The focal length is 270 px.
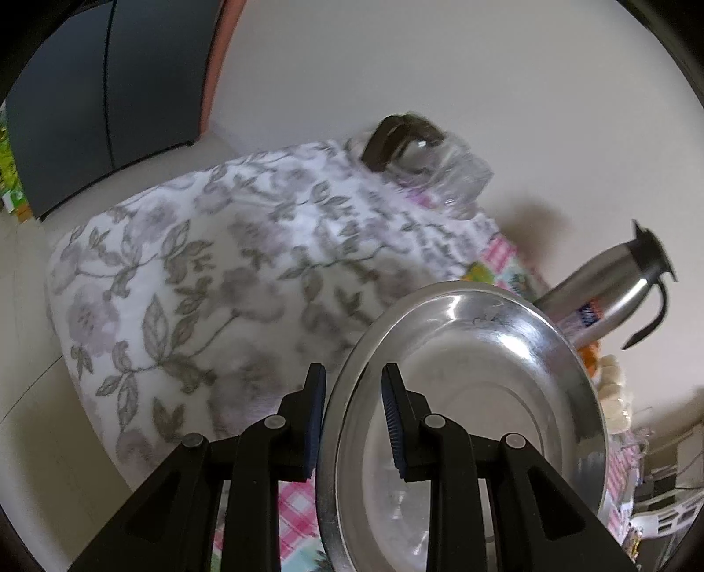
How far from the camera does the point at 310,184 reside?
1.126 feet

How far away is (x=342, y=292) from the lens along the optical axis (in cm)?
26.8

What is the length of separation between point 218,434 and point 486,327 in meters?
0.209

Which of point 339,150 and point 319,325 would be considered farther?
point 339,150

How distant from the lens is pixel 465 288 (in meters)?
0.164

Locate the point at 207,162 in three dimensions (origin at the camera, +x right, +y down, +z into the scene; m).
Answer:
(-0.616, -0.602, 0.928)

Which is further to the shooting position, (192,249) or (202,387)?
(192,249)

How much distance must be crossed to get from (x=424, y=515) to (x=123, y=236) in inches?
13.66

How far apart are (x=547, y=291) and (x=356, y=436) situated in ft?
1.799

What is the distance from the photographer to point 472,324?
0.568 feet

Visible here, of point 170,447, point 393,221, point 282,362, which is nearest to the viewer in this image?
point 170,447

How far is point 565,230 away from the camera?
16.70 inches

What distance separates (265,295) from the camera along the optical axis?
23.5cm

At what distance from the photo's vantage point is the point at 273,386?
197 millimetres

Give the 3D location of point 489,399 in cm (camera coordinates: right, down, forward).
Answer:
(9.1, 6.4, 15.4)

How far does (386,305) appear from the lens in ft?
0.915

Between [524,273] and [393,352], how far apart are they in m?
0.448
